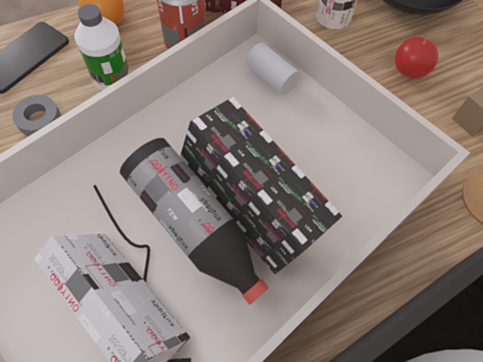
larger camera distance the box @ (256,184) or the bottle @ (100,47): The bottle.
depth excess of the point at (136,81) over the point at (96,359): 114 mm.
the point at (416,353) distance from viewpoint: 536 mm.
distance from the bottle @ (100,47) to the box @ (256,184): 322 mm.
